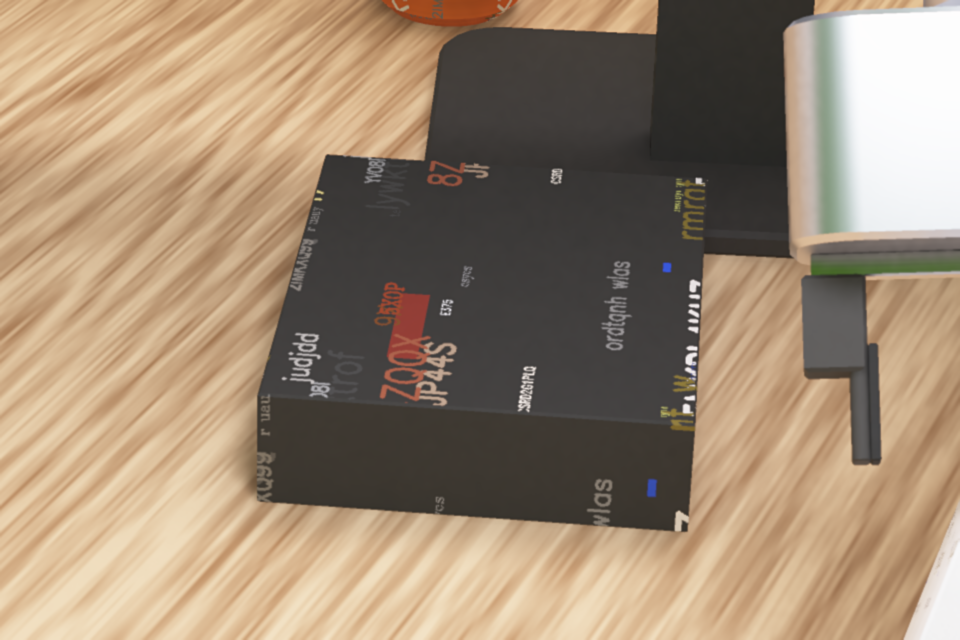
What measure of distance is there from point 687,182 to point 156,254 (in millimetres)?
187

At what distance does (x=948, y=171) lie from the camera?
0.755 meters

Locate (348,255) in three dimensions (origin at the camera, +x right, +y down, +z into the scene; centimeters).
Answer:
(-4.3, -2.1, 104.8)

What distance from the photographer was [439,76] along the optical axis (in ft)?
4.070

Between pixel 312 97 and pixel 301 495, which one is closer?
pixel 301 495

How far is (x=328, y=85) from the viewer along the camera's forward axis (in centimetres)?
125.3

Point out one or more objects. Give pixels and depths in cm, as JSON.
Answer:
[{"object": "box", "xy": [489, 345], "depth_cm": 100.0}]

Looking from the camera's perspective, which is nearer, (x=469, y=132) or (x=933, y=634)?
(x=933, y=634)

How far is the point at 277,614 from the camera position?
93.7 centimetres

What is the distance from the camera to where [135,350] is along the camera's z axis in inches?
42.05

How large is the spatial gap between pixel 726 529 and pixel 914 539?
0.188 ft

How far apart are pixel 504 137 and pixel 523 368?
0.223 meters

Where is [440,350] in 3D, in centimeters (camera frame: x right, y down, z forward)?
(-1.2, 0.9, 99.6)

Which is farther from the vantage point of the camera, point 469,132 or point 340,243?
point 469,132

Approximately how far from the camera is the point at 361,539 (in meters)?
0.973

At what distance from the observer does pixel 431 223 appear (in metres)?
1.070

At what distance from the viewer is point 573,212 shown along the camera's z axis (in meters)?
1.080

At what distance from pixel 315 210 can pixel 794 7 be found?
197 mm
